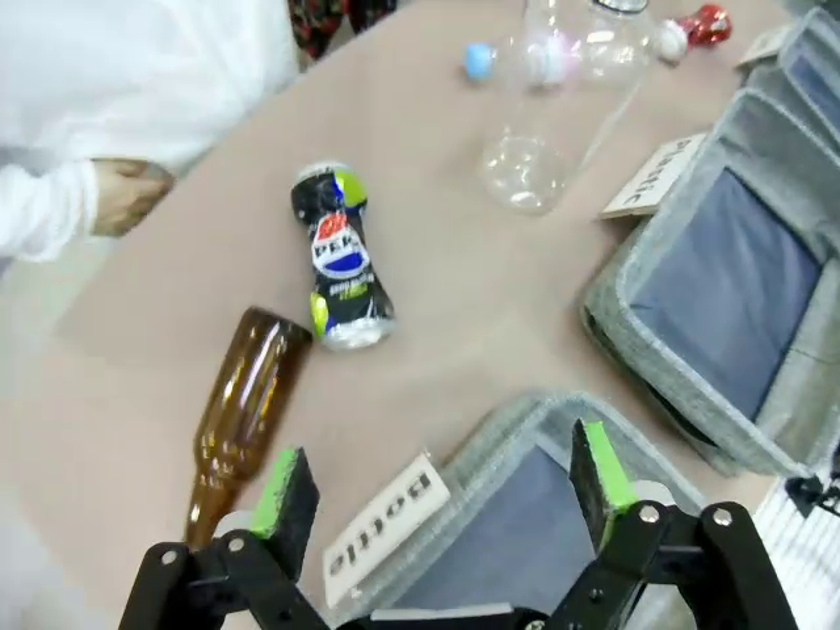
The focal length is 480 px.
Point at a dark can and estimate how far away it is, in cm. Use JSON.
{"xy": [351, 305], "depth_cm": 31.5}
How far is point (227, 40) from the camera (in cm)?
34.4
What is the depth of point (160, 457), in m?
0.337
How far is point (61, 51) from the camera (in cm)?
23.5
